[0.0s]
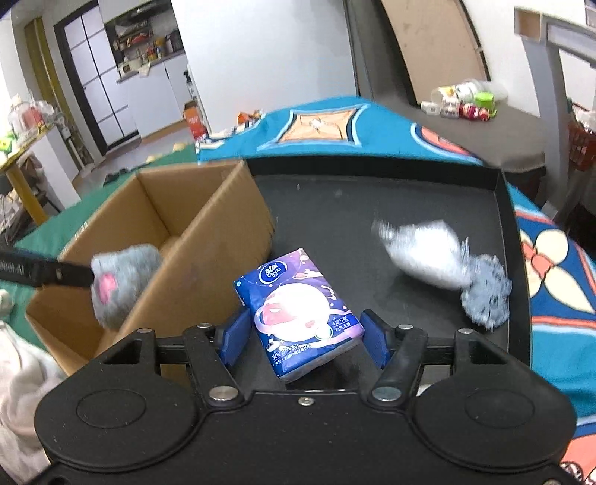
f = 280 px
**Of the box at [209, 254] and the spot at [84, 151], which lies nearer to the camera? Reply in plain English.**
That would be the box at [209, 254].

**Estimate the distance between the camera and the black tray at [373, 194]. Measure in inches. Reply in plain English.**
Close to 12.1 inches.

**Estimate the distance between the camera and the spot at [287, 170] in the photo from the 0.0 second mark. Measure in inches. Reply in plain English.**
I'd estimate 14.4 inches.

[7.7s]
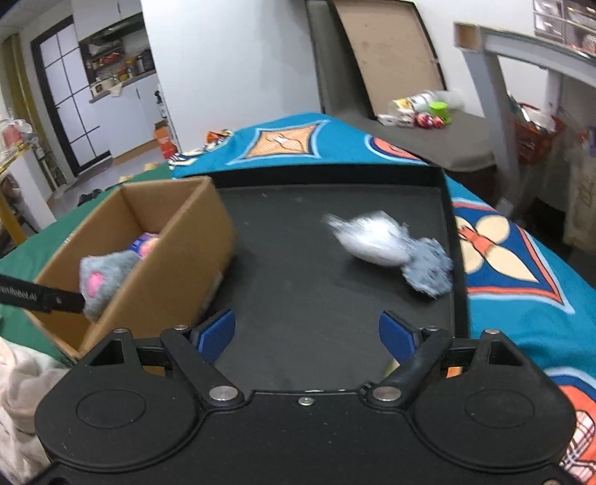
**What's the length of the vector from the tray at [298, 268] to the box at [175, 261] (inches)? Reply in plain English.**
roughly 4.9 inches

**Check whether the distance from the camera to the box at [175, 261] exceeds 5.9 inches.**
Yep.

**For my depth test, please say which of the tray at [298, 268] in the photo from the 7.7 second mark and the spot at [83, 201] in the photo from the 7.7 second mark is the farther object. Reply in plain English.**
It's the spot at [83, 201] in the photo from the 7.7 second mark.

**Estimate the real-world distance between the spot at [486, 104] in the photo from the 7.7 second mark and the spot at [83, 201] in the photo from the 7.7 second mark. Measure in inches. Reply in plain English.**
They're about 95.3 inches apart.

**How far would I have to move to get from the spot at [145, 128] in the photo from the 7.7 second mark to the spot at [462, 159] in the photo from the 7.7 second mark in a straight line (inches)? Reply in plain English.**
roughly 107.4 inches

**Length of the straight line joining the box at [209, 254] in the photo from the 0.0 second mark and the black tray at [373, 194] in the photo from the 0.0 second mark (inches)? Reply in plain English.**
It comes to 7.9 inches.

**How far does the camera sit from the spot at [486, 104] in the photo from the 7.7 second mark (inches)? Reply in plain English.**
Depth: 13.0 inches.

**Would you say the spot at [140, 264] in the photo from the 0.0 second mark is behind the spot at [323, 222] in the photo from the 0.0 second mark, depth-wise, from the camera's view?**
Nope.

